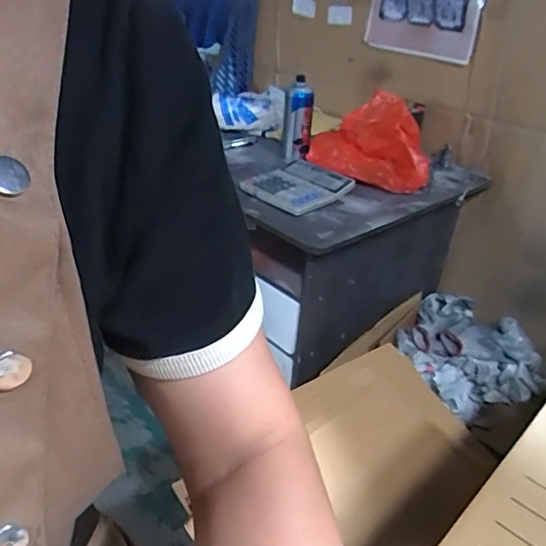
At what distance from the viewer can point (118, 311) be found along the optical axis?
224 mm

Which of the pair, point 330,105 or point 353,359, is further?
point 330,105

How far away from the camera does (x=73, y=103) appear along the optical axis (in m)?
0.193

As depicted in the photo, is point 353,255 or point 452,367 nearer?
point 353,255

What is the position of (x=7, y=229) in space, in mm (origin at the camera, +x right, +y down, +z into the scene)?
(-89, -15, 173)

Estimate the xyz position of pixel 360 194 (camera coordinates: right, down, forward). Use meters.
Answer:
(0.191, -0.170, 1.125)

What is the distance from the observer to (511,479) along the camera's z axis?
0.496 metres

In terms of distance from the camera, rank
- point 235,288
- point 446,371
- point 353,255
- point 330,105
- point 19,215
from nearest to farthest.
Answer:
point 19,215
point 235,288
point 353,255
point 446,371
point 330,105

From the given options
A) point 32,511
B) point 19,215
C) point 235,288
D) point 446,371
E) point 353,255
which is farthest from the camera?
point 446,371

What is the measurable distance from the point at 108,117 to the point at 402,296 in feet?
4.191

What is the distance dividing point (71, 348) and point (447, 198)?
3.910 ft

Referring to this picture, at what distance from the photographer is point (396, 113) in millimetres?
1159

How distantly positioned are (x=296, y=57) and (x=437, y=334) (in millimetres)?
991

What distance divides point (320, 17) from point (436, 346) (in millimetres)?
1047

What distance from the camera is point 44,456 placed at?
7.79 inches

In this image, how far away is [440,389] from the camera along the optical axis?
120.6 cm

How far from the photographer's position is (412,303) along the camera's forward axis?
1.409 metres

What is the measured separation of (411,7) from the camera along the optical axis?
1355mm

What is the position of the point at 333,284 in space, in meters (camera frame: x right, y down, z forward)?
(0.118, 0.022, 1.013)

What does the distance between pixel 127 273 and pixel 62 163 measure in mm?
52

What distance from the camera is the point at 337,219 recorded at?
3.319 feet

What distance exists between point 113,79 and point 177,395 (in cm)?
15.3

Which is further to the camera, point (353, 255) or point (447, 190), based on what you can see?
point (447, 190)
